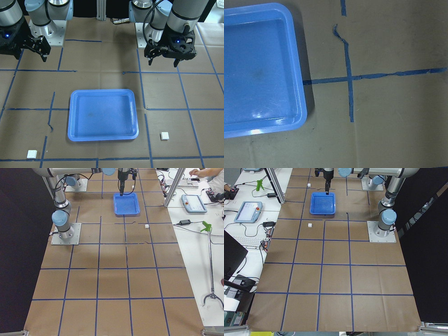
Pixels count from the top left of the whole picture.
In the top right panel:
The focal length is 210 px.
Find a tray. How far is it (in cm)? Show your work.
Pixel: (244, 69)
Edges: (235, 7), (252, 134)
Span in the image = sqrt((252 - 235)^2 + (134 - 7)^2) = 128 px
Real span: about 26.4 cm
Distance = focal length * real span / span in the image = 210 * 26.4 / 128 = 43.3 cm
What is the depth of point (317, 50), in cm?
45.7
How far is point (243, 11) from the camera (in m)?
0.41
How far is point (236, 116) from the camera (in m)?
0.48
